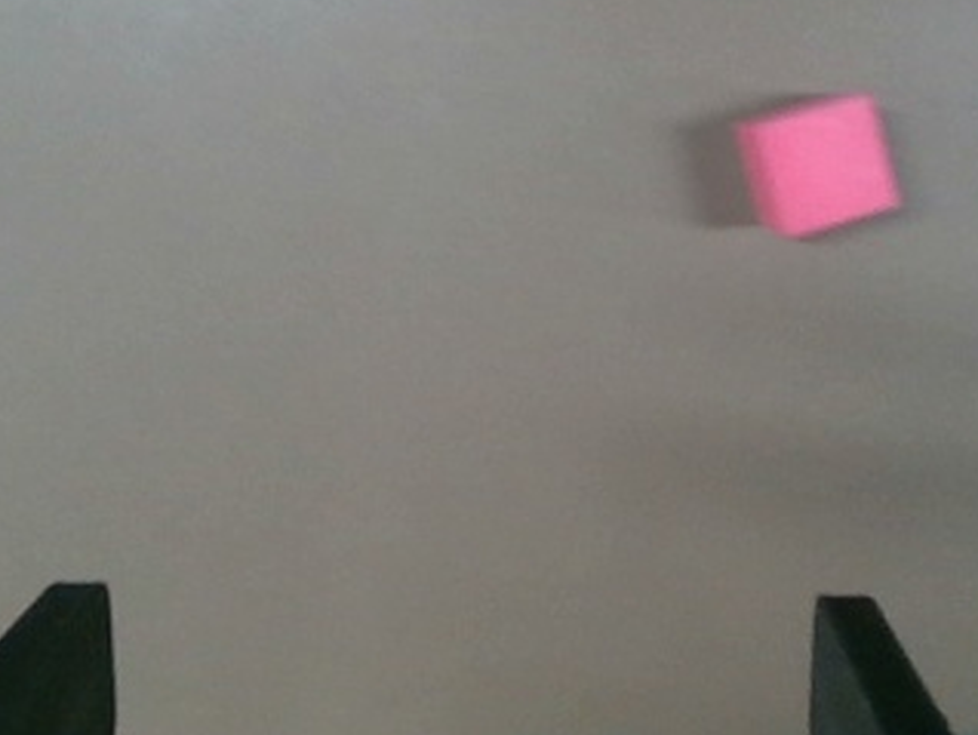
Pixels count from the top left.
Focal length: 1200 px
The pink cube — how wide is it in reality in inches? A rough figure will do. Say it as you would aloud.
Three inches.

